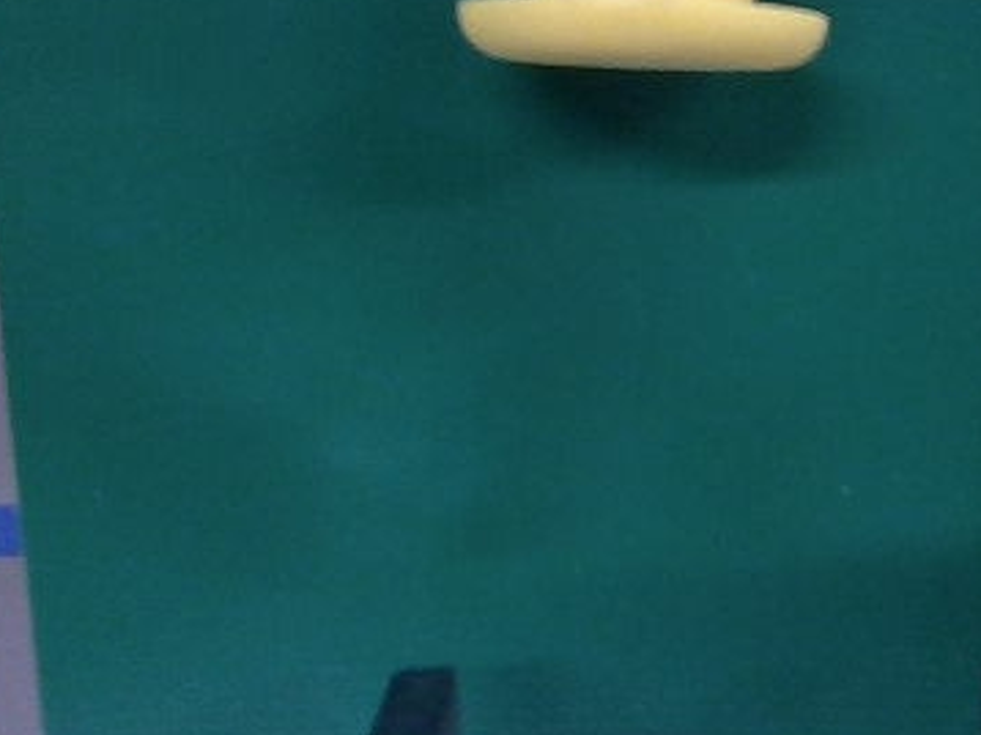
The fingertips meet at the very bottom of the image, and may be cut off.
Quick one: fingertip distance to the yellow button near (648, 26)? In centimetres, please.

8.8

